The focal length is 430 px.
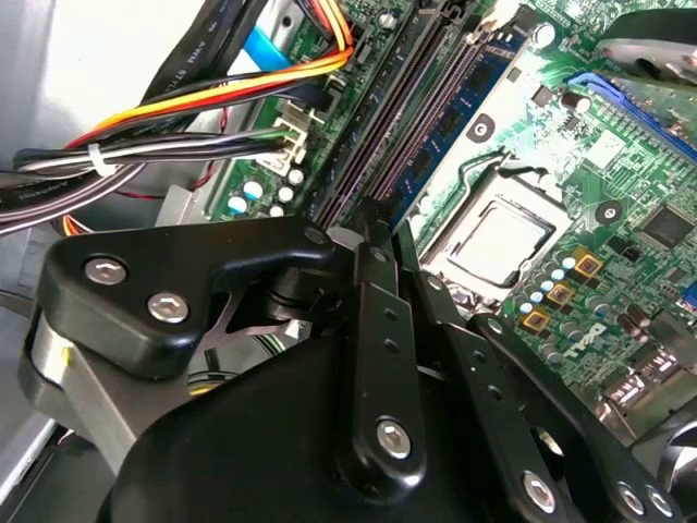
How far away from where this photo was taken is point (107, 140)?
4.75 inches

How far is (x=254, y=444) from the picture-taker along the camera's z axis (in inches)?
2.49

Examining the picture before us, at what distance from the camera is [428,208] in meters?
0.19

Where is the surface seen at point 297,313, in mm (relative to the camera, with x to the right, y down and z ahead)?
(-13, 14, 113)

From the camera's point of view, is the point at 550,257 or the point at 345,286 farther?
the point at 550,257

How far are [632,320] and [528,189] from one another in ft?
0.34

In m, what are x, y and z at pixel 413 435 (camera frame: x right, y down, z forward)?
(0.011, 0.028, 0.068)

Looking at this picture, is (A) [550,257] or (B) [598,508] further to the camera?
(A) [550,257]

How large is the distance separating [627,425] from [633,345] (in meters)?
0.04

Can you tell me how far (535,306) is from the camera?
0.706 ft

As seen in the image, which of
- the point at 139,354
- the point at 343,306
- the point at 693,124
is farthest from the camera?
the point at 693,124

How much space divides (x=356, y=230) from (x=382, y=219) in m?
0.01

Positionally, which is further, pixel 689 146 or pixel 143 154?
pixel 689 146

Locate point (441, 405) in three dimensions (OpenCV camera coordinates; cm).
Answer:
(1.9, 3.0, 8.7)

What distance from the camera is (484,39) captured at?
0.15 meters

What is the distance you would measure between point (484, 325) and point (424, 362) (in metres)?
0.03

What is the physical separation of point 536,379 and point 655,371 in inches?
6.98

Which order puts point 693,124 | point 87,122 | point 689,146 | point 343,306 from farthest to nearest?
point 87,122 → point 689,146 → point 693,124 → point 343,306

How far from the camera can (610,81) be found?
14.9cm

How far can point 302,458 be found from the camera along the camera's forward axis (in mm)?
64

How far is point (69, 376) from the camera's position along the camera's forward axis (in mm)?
75

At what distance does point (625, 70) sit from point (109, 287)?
0.543ft

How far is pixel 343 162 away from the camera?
6.67 inches
